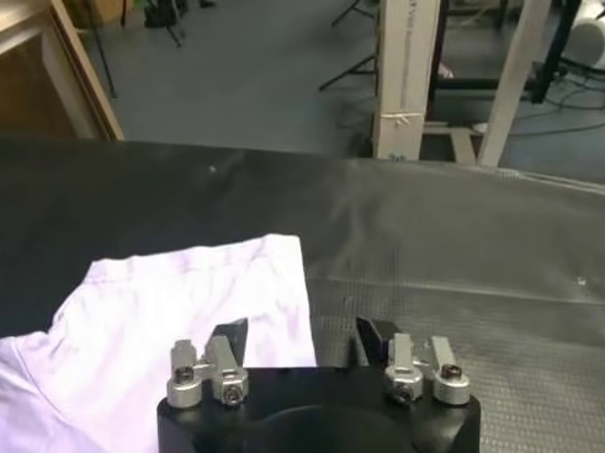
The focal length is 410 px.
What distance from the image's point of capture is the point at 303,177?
34.8cm

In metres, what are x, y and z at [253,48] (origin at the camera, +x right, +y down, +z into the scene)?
(-0.341, -1.222, 2.785)

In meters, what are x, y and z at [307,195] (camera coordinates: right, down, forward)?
(0.004, -0.025, 0.330)

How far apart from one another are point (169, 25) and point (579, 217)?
3429mm

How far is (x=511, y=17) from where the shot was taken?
8.971ft

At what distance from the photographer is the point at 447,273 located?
0.27 m

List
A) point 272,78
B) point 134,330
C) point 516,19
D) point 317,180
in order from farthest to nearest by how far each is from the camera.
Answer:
point 516,19 > point 272,78 > point 317,180 > point 134,330

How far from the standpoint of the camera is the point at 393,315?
246 mm

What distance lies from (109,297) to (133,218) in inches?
3.16

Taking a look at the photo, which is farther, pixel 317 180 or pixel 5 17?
pixel 5 17

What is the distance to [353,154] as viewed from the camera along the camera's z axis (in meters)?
1.80

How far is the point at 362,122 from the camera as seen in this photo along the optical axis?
1979mm

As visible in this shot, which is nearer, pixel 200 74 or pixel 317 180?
pixel 317 180

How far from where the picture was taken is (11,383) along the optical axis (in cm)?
21.6

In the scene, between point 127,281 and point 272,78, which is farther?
point 272,78

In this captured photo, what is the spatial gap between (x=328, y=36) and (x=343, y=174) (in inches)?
110.19

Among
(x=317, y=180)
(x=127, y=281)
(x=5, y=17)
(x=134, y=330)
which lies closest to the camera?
(x=134, y=330)

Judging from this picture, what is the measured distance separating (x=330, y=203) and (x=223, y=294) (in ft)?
0.37

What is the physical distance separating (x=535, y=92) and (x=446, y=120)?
0.44 metres

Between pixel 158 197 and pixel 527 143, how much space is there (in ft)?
5.83

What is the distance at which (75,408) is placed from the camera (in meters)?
0.21

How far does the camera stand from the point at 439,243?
0.29 metres

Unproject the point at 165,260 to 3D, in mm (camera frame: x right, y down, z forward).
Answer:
(-98, 24, 285)
